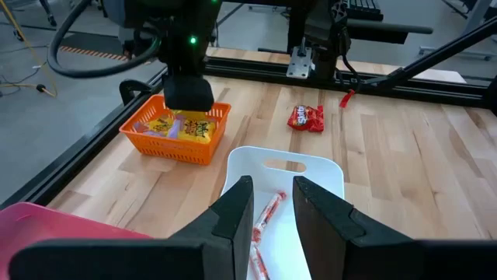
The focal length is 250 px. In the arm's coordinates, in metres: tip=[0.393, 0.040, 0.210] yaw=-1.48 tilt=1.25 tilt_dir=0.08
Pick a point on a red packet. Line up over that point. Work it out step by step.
Red packet: at (306, 120)
Where the gripper would land: below the picture
Error right in the picture ≈ 0.097 m
Error up in the picture ≈ 0.322 m
Picture right, in the arm's axes = (cos(yaw), sin(yaw)) = (cos(-1.48), sin(-1.48)) = (0.091, -0.996)
Picture up, in the arm's axes = (-sin(yaw), cos(yaw)) = (0.996, 0.091)
Move = error right · picture right + error up · picture up = 0.097 · (0.091, -0.996) + 0.322 · (0.996, 0.091) = (0.330, -0.067) m
Target = tip + move = (0.393, 0.040) + (0.330, -0.067) = (0.723, -0.027) m
Length of the move = √(0.330² + (-0.067)²) = 0.337 m
Lined up before the move (within 0.02 m)? 0.337 ≥ 0.02, so no
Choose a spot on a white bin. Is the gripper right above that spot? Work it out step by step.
White bin: at (280, 247)
Where the gripper would land: below the picture
Error right in the picture ≈ 0.029 m
Error up in the picture ≈ 0.084 m
Picture right, in the arm's axes = (cos(yaw), sin(yaw)) = (cos(-1.48), sin(-1.48)) = (0.091, -0.996)
Picture up, in the arm's axes = (-sin(yaw), cos(yaw)) = (0.996, 0.091)
Move = error right · picture right + error up · picture up = 0.029 · (0.091, -0.996) + 0.084 · (0.996, 0.091) = (0.086, -0.021) m
Target = tip + move = (0.393, 0.040) + (0.086, -0.021) = (0.479, 0.019) m
Length of the move = √(0.086² + (-0.021)²) = 0.089 m
Lined up (within 0.02 m)? 0.089 ≥ 0.02, so no
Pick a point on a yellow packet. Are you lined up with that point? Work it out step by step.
Yellow packet: at (197, 129)
Where the gripper would land: below the picture
Error right in the picture ≈ -0.095 m
Error up in the picture ≈ 0.266 m
Picture right, in the arm's axes = (cos(yaw), sin(yaw)) = (cos(-1.48), sin(-1.48)) = (0.091, -0.996)
Picture up, in the arm's axes = (-sin(yaw), cos(yaw)) = (0.996, 0.091)
Move = error right · picture right + error up · picture up = -0.095 · (0.091, -0.996) + 0.266 · (0.996, 0.091) = (0.256, 0.119) m
Target = tip + move = (0.393, 0.040) + (0.256, 0.119) = (0.649, 0.159) m
Length of the move = √(0.256² + 0.119²) = 0.282 m
Lined up (within 0.02 m)? 0.282 ≥ 0.02, so no
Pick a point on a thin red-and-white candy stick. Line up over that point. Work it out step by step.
Thin red-and-white candy stick: at (280, 195)
Where the gripper would land: below the picture
Error right in the picture ≈ 0.034 m
Error up in the picture ≈ 0.157 m
Picture right, in the arm's axes = (cos(yaw), sin(yaw)) = (cos(-1.48), sin(-1.48)) = (0.091, -0.996)
Picture up, in the arm's axes = (-sin(yaw), cos(yaw)) = (0.996, 0.091)
Move = error right · picture right + error up · picture up = 0.034 · (0.091, -0.996) + 0.157 · (0.996, 0.091) = (0.159, -0.020) m
Target = tip + move = (0.393, 0.040) + (0.159, -0.020) = (0.552, 0.020) m
Length of the move = √(0.159² + (-0.020)²) = 0.160 m
Lined up before the move (within 0.02 m)? 0.160 ≥ 0.02, so no
